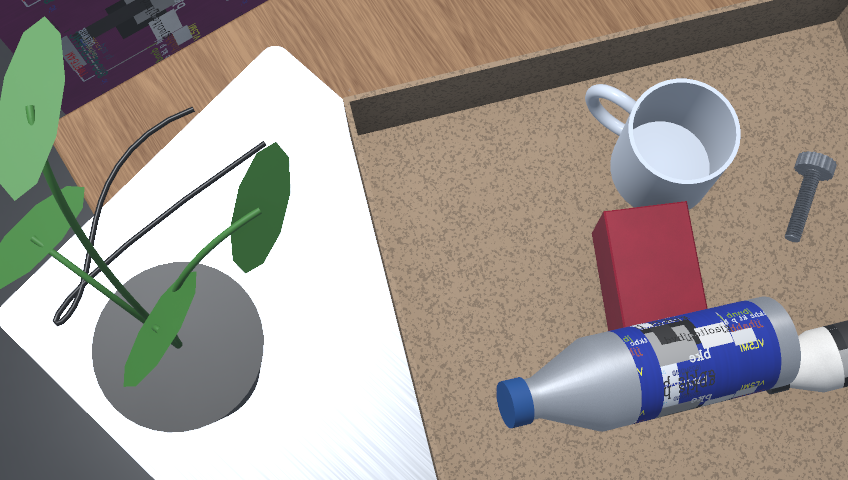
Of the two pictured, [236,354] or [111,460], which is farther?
[111,460]

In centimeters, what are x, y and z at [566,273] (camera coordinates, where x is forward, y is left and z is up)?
(85.2, -10.7, -2.5)

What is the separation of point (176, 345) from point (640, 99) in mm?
359

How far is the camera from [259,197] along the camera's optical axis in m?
0.602

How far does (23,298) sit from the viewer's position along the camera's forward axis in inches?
33.52

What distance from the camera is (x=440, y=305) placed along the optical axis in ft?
2.775

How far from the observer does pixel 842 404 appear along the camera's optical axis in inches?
32.52

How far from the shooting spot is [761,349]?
2.396 feet

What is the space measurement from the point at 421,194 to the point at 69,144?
10.91 inches

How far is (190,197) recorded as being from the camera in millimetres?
867

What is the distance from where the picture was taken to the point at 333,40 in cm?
90.6

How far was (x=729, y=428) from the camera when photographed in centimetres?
82.2

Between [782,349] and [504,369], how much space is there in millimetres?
200

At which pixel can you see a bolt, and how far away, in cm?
(812, 175), 85.1 cm

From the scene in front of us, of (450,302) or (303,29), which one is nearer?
(450,302)

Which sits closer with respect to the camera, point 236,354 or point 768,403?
point 236,354

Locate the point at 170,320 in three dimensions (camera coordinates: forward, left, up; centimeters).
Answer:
(63.5, 14.2, -4.5)

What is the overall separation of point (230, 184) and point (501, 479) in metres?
0.302
